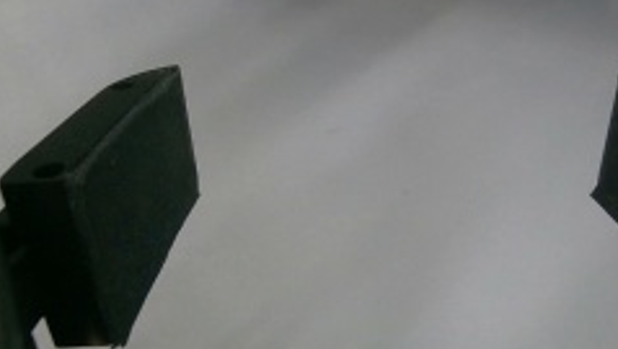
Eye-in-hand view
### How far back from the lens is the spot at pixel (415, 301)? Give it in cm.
~16.6 centimetres.

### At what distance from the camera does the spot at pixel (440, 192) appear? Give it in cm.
~18.0 centimetres.

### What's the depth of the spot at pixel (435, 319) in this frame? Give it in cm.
~16.3 centimetres.

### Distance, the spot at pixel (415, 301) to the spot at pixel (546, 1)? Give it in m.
~0.133 metres.

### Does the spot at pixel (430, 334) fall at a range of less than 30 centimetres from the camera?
Yep.

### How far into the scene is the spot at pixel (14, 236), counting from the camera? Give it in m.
~0.076 metres.

